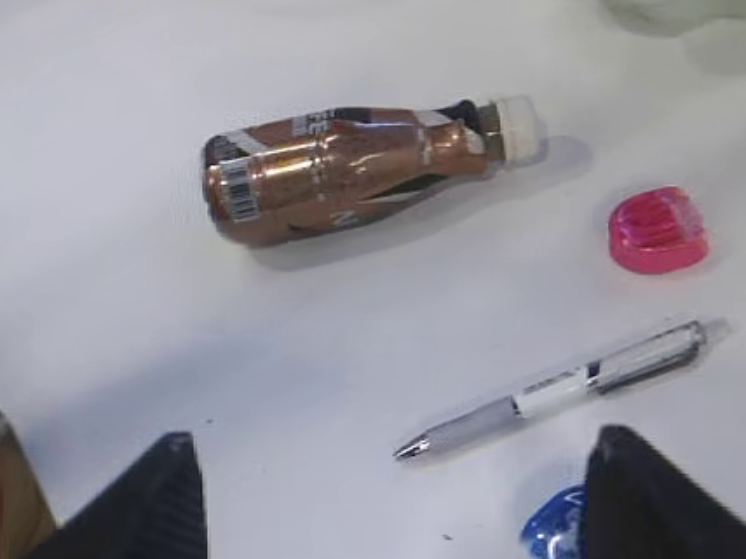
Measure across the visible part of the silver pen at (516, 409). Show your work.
Actual size ≈ 13.9 cm
Edge pixels: (394, 456), (707, 336)
Size in pixels = √((707 - 394)² + (456 - 336)²) = 335 px
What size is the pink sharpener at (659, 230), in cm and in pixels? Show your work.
Actual size ≈ 4.0 cm
Edge pixels: (610, 245), (701, 219)
Size in pixels = √((701 - 610)² + (245 - 219)²) = 95 px
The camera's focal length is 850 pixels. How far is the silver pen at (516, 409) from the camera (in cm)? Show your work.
Distance from the camera = focal length × actual size / size in pixels = 850 × 13.9 / 335 = 35.3 cm
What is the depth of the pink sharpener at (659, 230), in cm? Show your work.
Distance from the camera = focal length × actual size / size in pixels = 850 × 4.0 / 95 = 35.8 cm
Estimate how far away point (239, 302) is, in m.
0.44
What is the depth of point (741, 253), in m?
0.38
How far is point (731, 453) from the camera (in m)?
0.33
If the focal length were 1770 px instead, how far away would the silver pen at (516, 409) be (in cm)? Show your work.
Distance from the camera = focal length × actual size / size in pixels = 1770 × 13.9 / 335 = 73.4 cm
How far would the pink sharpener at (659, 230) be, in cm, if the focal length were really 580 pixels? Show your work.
Distance from the camera = focal length × actual size / size in pixels = 580 × 4.0 / 95 = 24.4 cm
